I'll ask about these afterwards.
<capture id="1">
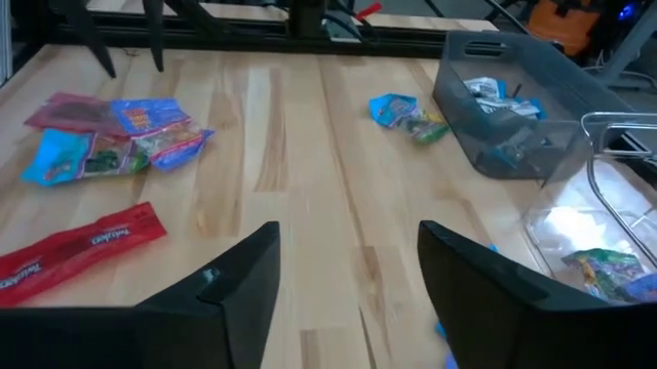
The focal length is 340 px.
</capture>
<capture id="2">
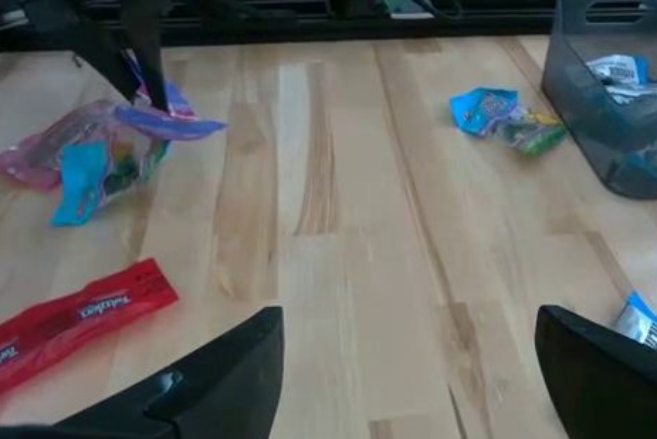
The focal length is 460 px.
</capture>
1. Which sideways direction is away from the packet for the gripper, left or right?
Right.
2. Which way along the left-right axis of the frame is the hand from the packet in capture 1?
Right.
